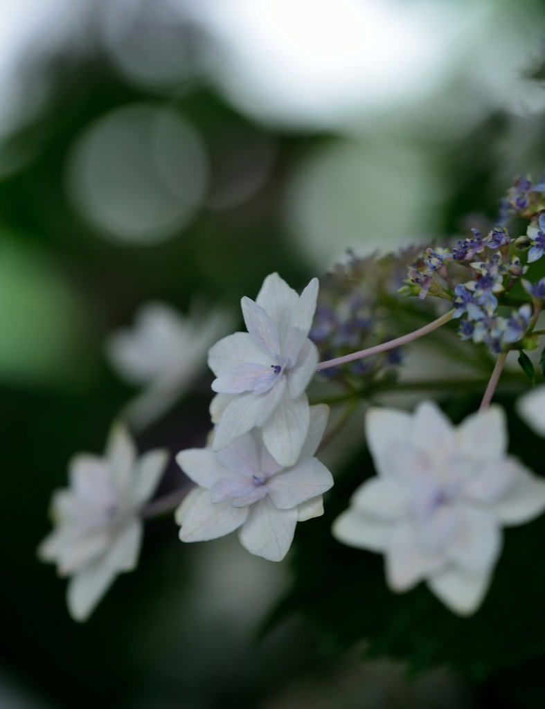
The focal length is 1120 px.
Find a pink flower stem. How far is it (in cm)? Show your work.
Position in the image: (388, 344)
Edge pixels: (316, 370), (455, 311)
Size in pixels = sqrt((455 - 316)^2 + (370 - 311)^2) = 151 px
True size ≈ 2.9 cm
Depth = focal length * true size / size in pixels = 1120 * 2.9 / 151 = 21.5 cm
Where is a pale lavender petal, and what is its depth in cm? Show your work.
Position in the image: (287, 429)
Edge pixels: (279, 462), (301, 394)
Size in pixels = sqrt((301 - 279)^2 + (462 - 394)^2) = 71 px
True size ≈ 1.4 cm
Depth = focal length * true size / size in pixels = 1120 * 1.4 / 71 = 22.1 cm
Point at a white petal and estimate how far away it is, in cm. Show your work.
Position in the image: (246, 414)
Edge pixels: (213, 442), (284, 383)
Size in pixels = sqrt((284 - 213)^2 + (442 - 383)^2) = 92 px
True size ≈ 1.8 cm
Depth = focal length * true size / size in pixels = 1120 * 1.8 / 92 = 21.9 cm
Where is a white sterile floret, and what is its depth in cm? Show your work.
Position in the image: (101, 519)
Edge pixels: (70, 614), (129, 437)
Size in pixels = sqrt((129 - 70)^2 + (614 - 437)^2) = 187 px
True size ≈ 4.6 cm
Depth = focal length * true size / size in pixels = 1120 * 4.6 / 187 = 27.6 cm
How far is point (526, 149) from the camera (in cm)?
34.2
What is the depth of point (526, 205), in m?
0.226
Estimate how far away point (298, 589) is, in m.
0.290
